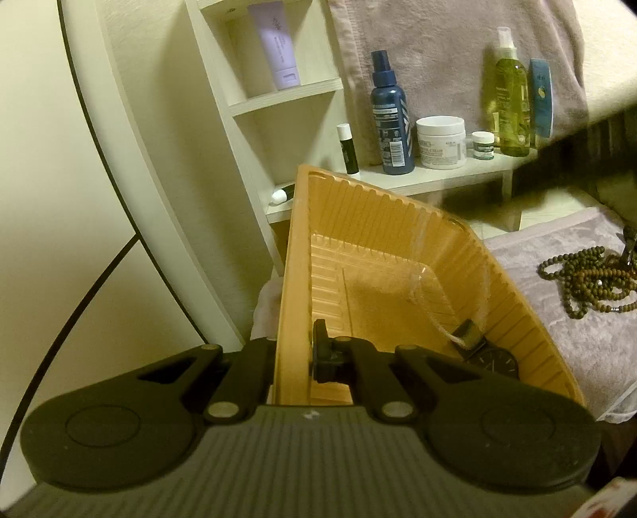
Between the spot at [336, 240] and the spot at [442, 384], the lens is nearest to the spot at [442, 384].
In camera coordinates, the spot at [393, 21] has a depth of 10.5 inches.
The camera sees the spot at [348, 142] at a depth of 13.0 inches.
Measured from the camera, the spot at [390, 342] is 8.4 inches away.
